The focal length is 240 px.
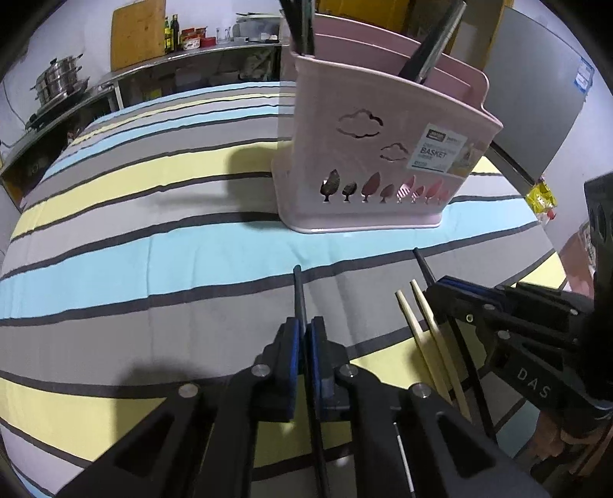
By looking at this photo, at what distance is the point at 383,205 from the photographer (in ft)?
0.508

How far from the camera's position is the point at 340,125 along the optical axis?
0.099 m

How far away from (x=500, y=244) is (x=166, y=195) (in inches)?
12.55

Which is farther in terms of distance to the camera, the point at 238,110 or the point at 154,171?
the point at 238,110

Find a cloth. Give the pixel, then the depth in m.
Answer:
[153, 268], 0.127 m

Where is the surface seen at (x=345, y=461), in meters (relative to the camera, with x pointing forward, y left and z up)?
(0.087, -0.021, -0.101)

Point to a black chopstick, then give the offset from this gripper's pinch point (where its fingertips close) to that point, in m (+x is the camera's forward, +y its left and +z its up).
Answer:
(299, 290), offset (0.004, 0.002, 0.019)

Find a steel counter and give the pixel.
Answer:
(114, 80)

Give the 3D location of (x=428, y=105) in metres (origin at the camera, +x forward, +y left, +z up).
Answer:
(0.087, -0.064, 0.080)

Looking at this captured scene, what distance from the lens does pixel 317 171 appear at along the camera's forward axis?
0.407 feet

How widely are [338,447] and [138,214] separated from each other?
0.202 meters

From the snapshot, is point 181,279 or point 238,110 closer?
point 181,279

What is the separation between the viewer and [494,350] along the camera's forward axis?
7.5cm

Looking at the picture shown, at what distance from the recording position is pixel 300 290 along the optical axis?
0.134m

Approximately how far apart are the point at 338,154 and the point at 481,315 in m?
0.119

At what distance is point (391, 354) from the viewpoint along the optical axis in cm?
12.1

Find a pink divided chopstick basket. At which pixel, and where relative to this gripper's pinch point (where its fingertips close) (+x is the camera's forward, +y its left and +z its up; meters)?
(383, 153), offset (-0.015, -0.045, 0.096)

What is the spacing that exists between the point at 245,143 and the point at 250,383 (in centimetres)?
21.1

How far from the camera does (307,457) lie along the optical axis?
0.088m

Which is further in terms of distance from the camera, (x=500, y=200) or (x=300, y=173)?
(x=500, y=200)

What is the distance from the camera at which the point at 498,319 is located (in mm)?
91
